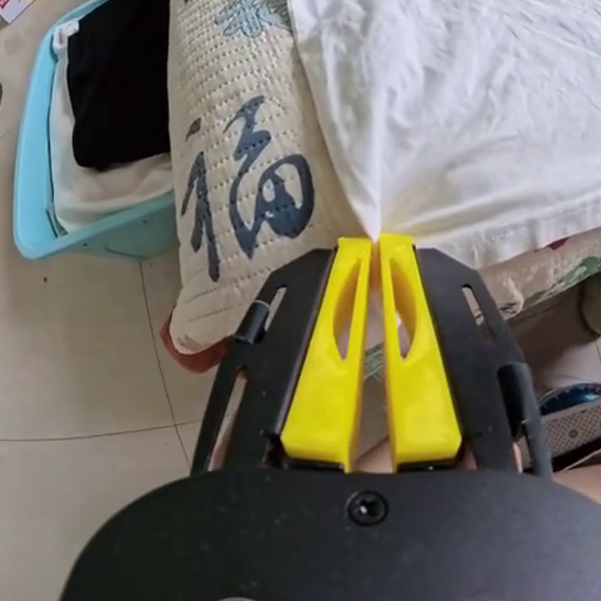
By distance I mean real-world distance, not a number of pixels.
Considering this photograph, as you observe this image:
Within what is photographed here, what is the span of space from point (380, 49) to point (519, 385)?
0.631 ft

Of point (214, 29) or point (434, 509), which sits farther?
point (214, 29)

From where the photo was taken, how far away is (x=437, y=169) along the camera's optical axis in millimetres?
158

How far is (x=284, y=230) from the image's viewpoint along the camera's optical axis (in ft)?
0.58

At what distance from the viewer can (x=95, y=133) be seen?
44.2 cm

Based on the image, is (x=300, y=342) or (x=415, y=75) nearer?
(x=300, y=342)

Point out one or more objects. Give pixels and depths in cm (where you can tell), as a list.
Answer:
- blue basket (34, 171)
- white short sleeve shirt (522, 46): 15.3 cm

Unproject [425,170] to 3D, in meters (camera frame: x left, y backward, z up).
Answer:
(-0.062, -0.159, 0.064)

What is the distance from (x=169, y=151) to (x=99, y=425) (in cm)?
60.7

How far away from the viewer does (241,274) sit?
0.631ft

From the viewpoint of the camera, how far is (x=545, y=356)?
0.62 metres

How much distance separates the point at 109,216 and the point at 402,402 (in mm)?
471

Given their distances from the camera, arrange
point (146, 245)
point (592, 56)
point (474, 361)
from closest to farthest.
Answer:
point (474, 361), point (592, 56), point (146, 245)

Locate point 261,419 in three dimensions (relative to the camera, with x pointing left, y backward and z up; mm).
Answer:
(9, -73, -25)

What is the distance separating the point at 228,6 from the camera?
0.21 metres

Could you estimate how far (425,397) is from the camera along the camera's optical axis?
7.0 cm

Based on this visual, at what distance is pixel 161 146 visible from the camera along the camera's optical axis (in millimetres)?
473

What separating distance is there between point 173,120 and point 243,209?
0.13 metres
